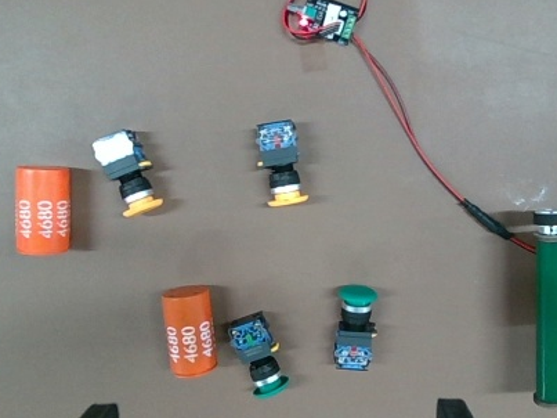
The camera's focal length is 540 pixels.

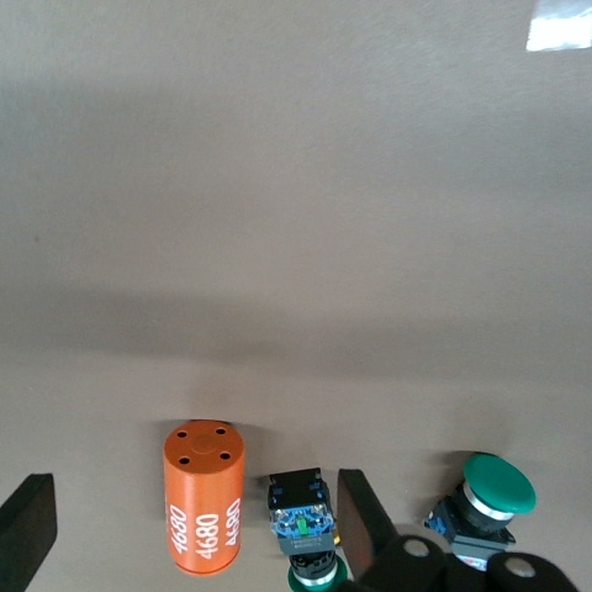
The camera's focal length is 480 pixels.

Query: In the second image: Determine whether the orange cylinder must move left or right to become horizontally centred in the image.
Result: right
